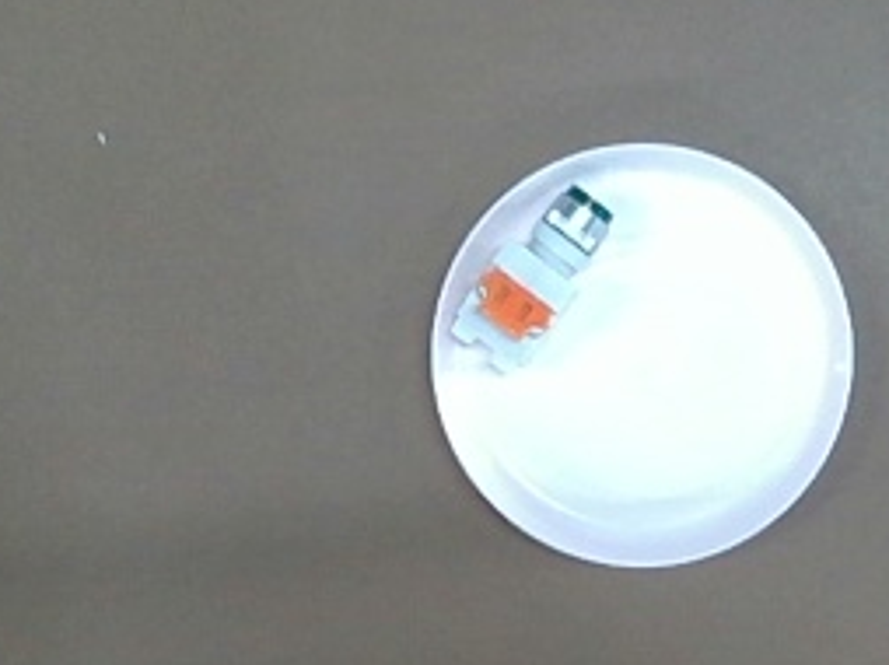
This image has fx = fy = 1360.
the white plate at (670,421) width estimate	18 cm
